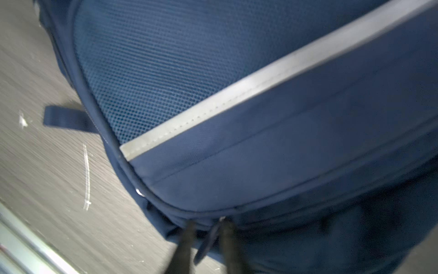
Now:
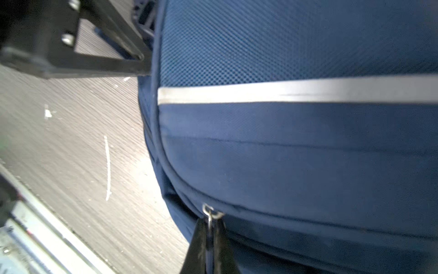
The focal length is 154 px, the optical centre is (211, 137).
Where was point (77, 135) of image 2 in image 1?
[55, 144]
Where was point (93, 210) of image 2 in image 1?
[72, 221]
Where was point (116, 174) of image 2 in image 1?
[96, 183]
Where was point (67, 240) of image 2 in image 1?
[43, 254]
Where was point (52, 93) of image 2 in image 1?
[28, 102]
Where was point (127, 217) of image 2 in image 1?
[107, 227]
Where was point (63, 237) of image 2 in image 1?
[38, 250]
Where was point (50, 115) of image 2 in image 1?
[26, 124]
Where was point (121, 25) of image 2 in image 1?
moved
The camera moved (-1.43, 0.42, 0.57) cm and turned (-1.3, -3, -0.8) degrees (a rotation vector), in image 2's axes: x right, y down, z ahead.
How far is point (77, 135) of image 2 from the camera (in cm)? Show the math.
Match in image 1: (55, 144)
Lens distortion: small
With the camera's turn undone = (55, 144) rotated by (1.3, 3, 0.8) degrees = (71, 138)
Parallax in x = 71 - 77 = -6 px, too small to triangulate
Estimated depth ≈ 21.1 cm
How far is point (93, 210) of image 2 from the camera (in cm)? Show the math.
Match in image 1: (72, 221)
Lens distortion: small, but non-square pixels can throw off triangulation
Estimated depth ≈ 20.7 cm
